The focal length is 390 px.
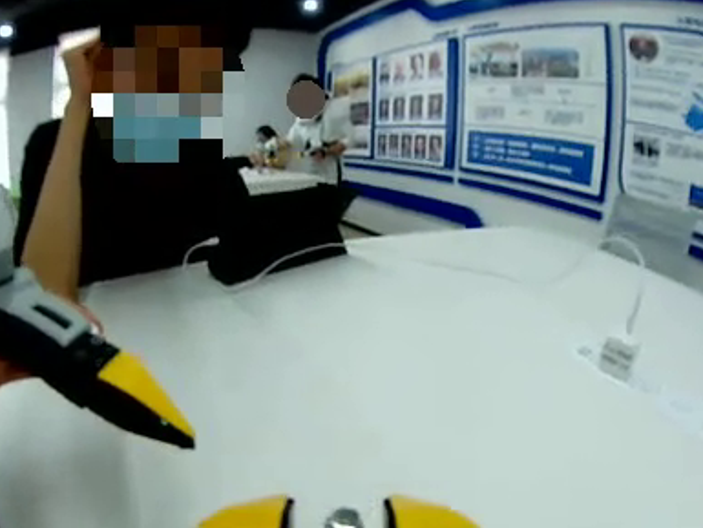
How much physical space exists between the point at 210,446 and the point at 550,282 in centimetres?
54.4

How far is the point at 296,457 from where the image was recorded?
21.5 centimetres

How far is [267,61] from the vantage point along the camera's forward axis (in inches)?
166.47

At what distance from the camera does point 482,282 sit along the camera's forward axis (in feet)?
1.778

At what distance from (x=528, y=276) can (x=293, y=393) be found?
452mm

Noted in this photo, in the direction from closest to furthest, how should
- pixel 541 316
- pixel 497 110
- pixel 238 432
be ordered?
1. pixel 238 432
2. pixel 541 316
3. pixel 497 110

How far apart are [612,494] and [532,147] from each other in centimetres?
238.0

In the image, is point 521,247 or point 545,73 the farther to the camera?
point 545,73

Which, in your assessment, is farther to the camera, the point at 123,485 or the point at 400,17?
the point at 400,17

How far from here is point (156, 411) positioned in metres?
0.124

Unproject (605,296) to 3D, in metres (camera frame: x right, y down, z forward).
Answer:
(0.404, 0.038, 0.514)

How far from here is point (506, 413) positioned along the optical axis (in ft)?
0.850

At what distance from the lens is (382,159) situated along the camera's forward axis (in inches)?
140.74

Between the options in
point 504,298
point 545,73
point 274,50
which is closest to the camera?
point 504,298

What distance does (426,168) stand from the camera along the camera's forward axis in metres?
3.068

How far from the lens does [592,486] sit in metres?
0.180

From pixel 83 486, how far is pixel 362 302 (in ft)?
1.153

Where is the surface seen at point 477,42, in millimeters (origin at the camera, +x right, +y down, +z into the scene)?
(897, -1617, 2332)

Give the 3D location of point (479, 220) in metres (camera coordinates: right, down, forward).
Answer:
(0.922, -0.335, 2.674)

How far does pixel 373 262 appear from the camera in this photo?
0.607 metres

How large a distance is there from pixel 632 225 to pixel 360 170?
9.394 feet

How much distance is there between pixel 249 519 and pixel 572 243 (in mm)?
999

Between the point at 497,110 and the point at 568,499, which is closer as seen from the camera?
the point at 568,499
